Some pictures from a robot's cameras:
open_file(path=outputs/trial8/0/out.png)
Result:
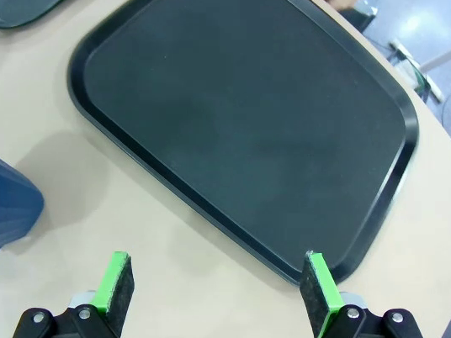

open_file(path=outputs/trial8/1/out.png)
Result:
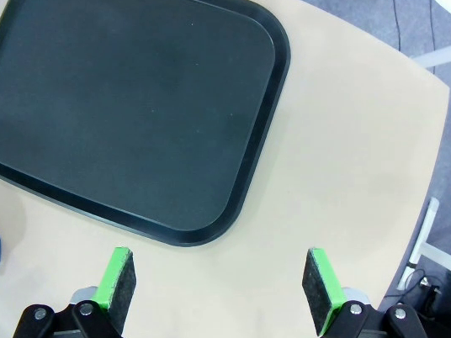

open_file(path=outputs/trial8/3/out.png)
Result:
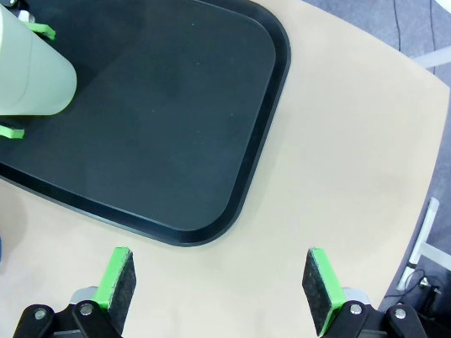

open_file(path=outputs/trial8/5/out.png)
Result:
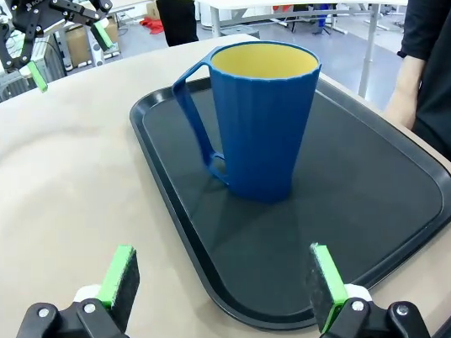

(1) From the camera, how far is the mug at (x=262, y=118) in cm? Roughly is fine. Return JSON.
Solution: {"value_cm": 20}
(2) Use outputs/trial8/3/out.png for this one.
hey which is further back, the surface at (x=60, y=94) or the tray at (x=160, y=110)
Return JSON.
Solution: {"value": "tray at (x=160, y=110)"}
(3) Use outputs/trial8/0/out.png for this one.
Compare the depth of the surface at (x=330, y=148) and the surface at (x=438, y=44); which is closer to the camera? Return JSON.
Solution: {"value": "surface at (x=330, y=148)"}
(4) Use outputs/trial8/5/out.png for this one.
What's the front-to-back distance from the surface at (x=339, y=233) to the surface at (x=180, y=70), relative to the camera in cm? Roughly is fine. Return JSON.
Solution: {"value_cm": 26}
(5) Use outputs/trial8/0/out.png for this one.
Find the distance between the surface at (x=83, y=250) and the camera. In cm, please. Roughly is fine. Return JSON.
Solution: {"value_cm": 23}
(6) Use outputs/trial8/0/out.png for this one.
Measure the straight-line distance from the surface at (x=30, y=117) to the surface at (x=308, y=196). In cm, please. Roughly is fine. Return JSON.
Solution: {"value_cm": 27}
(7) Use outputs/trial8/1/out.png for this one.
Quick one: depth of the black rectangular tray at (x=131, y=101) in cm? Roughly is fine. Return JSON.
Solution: {"value_cm": 30}
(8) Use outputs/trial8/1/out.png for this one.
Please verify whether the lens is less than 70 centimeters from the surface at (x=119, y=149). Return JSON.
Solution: {"value": true}
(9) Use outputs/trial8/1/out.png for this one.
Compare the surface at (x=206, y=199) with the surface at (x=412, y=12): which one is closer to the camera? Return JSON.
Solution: {"value": "surface at (x=206, y=199)"}
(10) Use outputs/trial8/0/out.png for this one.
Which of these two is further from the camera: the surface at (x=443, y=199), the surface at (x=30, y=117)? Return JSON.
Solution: {"value": "surface at (x=443, y=199)"}
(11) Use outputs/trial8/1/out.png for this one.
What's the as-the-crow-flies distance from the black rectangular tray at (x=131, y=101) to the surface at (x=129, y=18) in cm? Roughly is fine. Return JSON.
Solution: {"value_cm": 10}
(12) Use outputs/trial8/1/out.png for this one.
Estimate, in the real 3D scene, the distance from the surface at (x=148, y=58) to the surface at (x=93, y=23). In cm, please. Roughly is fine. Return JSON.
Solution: {"value_cm": 8}
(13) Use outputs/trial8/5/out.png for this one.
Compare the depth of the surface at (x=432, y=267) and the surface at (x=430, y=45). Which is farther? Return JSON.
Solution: {"value": "surface at (x=430, y=45)"}
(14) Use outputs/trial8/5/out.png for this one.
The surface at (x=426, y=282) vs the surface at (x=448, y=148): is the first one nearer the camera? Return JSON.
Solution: {"value": true}
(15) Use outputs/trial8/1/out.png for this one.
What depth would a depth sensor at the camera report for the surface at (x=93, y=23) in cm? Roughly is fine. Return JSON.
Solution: {"value_cm": 29}
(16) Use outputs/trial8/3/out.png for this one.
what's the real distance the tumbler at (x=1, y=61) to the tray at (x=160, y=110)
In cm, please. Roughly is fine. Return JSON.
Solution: {"value_cm": 18}
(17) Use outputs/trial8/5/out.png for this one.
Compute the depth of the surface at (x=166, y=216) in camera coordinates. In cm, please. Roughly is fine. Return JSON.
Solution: {"value_cm": 26}
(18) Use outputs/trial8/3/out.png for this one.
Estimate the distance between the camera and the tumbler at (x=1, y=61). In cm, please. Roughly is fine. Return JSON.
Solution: {"value_cm": 13}
